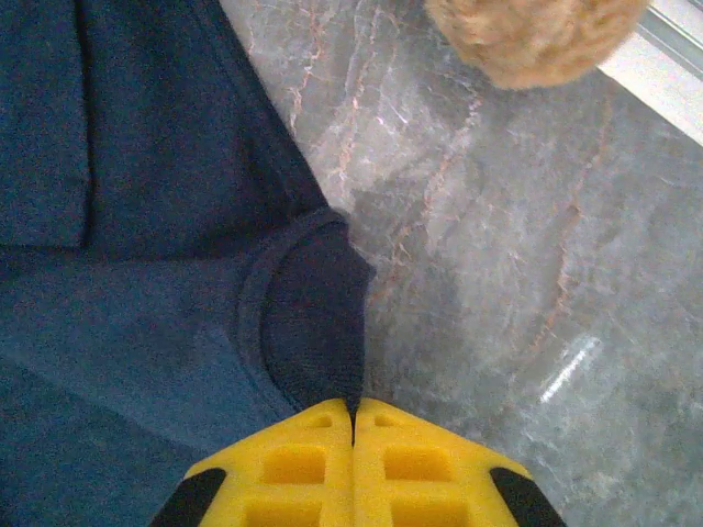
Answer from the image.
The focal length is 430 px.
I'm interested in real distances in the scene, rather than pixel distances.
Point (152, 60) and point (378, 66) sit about 3 in from each other.
